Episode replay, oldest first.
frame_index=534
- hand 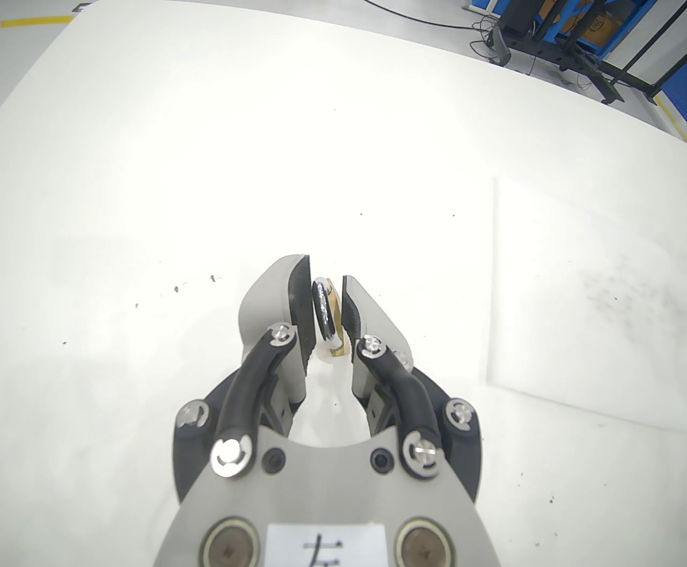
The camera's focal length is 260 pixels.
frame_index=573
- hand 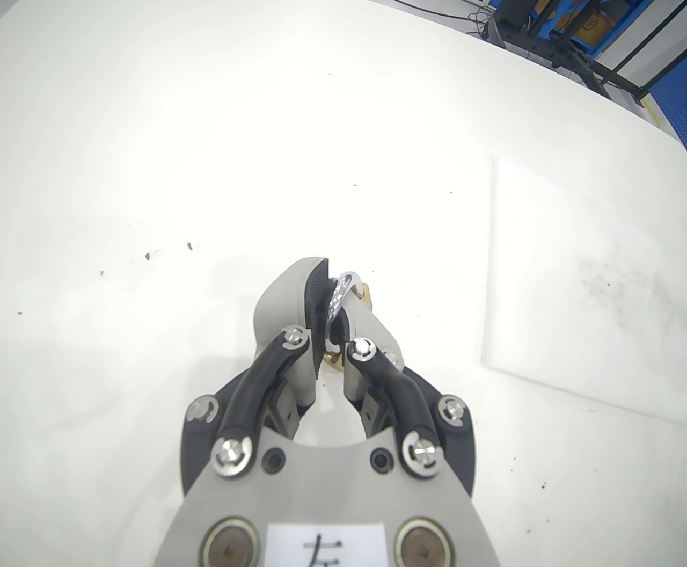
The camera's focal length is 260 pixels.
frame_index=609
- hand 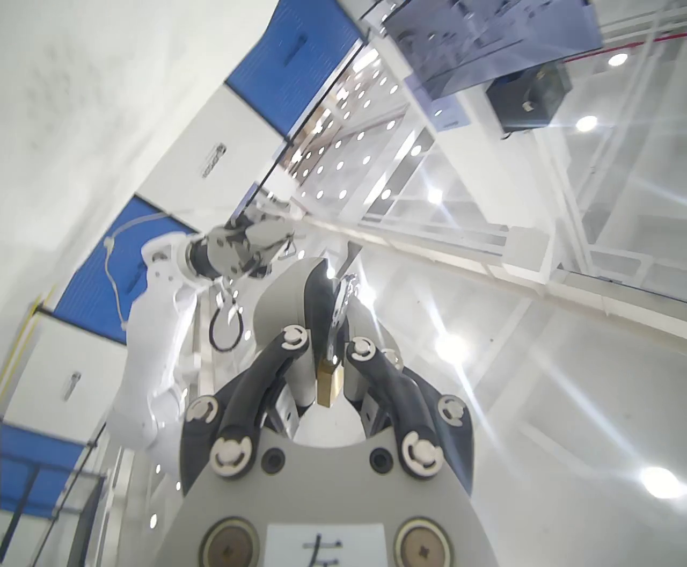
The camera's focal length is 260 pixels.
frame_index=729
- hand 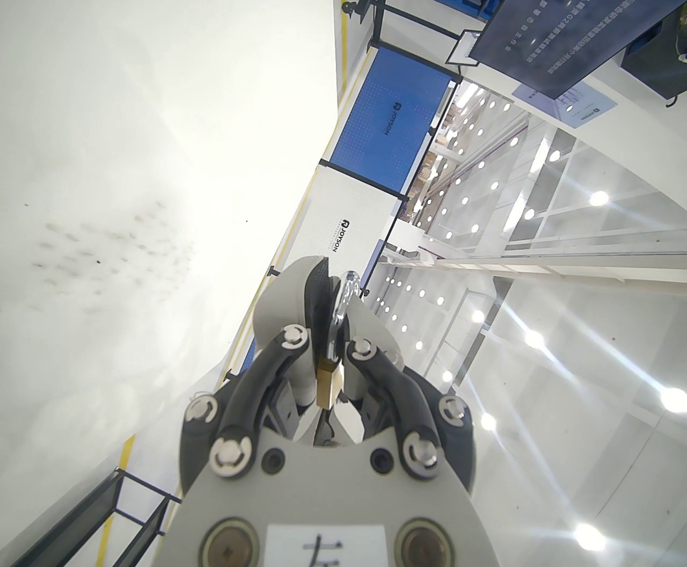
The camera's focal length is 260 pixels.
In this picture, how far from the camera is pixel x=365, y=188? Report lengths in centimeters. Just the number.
303.3
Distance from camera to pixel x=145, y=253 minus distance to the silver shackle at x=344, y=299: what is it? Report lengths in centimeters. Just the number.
7.3
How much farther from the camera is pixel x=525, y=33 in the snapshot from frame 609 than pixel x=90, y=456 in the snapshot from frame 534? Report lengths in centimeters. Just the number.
133.3
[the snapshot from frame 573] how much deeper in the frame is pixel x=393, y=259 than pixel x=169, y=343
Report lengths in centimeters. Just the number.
4.7
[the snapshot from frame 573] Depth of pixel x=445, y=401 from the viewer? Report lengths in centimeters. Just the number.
7.6
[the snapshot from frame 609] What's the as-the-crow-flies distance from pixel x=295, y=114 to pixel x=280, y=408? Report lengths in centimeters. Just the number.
341.5
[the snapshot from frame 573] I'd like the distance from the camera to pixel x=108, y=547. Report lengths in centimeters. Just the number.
10.6
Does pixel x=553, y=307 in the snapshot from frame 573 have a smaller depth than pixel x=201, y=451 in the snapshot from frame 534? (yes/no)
no
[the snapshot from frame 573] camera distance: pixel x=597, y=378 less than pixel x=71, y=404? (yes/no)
no
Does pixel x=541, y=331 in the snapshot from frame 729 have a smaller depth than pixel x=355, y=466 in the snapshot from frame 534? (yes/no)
no
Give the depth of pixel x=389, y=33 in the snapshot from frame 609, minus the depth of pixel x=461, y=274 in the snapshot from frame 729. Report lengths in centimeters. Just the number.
-332.7
